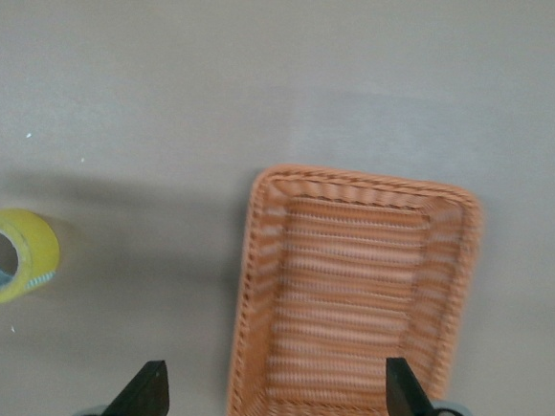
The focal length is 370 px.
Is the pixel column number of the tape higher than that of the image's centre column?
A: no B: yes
A

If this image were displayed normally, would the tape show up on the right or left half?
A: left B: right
A

